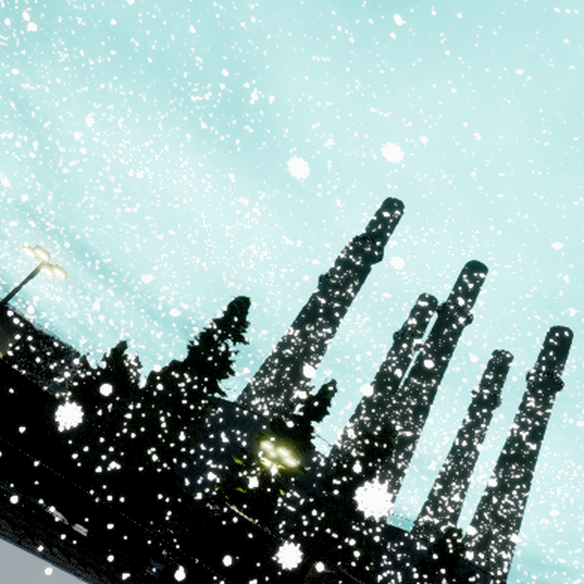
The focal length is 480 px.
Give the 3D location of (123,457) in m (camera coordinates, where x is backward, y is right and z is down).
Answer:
(-20.54, -7.61, 7.63)

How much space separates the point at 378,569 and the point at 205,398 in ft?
76.4

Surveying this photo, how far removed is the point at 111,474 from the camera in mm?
20111

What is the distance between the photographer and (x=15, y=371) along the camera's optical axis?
1857 cm

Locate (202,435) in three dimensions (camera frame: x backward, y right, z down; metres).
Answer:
(-37.19, -7.25, 11.88)

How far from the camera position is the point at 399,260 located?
4.54 m

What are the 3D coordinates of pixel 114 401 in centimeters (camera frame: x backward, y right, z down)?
(-4103, -1578, 1002)

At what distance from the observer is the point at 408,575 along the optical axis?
129 feet

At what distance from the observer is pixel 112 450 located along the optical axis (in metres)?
19.2

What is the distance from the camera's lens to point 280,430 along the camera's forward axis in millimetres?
30528

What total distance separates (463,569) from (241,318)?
94.8 feet

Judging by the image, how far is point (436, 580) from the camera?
35.7 meters

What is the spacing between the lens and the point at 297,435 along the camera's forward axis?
30.2 m

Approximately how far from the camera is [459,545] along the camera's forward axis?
35886mm
